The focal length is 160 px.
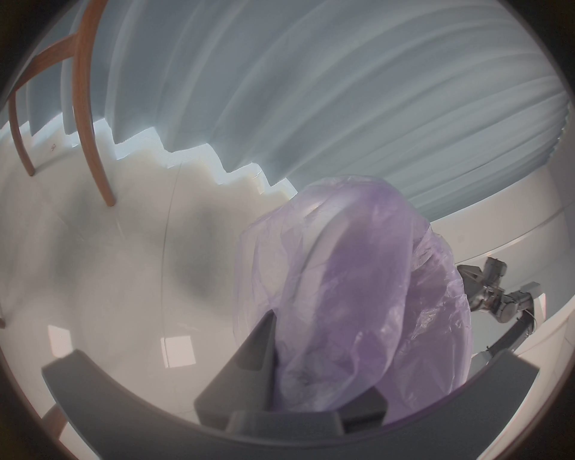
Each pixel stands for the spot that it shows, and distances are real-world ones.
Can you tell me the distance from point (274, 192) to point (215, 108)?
16.89 inches

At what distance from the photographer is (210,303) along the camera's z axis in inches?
14.91

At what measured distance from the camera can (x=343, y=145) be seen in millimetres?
534

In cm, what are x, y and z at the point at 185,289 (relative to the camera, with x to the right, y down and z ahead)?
(-26.9, 15.6, 35.0)

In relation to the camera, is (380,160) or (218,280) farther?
(380,160)

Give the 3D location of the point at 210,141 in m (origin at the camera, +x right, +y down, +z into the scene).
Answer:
(-0.278, -0.319, 0.476)

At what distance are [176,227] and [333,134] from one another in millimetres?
554

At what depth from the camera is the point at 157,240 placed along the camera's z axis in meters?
0.34

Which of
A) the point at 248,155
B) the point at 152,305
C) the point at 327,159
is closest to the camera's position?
the point at 152,305

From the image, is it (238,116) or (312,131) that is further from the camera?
(312,131)

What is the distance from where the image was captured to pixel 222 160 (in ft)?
1.69

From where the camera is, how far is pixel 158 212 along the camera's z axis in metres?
0.36

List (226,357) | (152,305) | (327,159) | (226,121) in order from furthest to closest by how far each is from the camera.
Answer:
(327,159) > (226,121) > (226,357) > (152,305)

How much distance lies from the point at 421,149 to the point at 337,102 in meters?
0.46

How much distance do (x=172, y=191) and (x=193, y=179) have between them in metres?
0.09

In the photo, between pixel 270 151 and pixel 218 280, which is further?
pixel 270 151

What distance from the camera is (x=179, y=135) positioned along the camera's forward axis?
14.09 inches

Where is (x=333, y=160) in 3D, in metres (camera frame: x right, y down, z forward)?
(0.190, -0.291, 0.601)

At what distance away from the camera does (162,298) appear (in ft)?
0.99

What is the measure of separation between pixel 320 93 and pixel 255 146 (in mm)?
262

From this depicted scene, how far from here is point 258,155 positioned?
58.0cm

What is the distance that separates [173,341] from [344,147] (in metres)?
0.82

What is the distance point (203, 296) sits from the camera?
37.5cm
